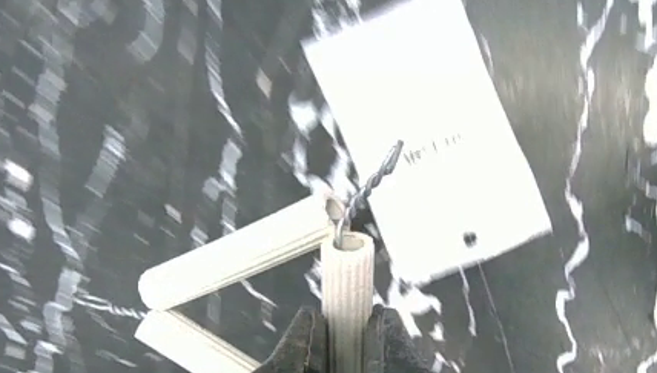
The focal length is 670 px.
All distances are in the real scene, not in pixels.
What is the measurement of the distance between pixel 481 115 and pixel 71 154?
165mm

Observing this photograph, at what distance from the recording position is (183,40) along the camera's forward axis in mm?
266

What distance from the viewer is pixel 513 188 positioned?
238mm

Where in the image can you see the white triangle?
(243, 250)

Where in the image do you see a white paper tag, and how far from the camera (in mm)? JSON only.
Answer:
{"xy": [427, 152], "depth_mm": 245}

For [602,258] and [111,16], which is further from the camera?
[111,16]

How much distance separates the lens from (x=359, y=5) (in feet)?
0.817

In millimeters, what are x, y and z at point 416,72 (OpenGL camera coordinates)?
(33, 41, -245)

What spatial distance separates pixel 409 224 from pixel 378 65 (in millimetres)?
60

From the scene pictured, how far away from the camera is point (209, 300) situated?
0.271m

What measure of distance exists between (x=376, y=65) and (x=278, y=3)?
4.4cm

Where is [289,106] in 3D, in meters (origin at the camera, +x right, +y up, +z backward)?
(-0.014, 0.030, -0.258)

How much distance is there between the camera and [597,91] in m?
0.231

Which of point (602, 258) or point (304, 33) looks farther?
point (304, 33)

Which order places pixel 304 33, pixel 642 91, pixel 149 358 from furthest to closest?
1. pixel 149 358
2. pixel 304 33
3. pixel 642 91

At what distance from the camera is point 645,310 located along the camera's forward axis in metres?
0.232

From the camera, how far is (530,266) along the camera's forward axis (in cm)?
24.0

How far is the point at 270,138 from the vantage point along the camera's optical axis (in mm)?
260

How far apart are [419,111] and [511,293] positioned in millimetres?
76
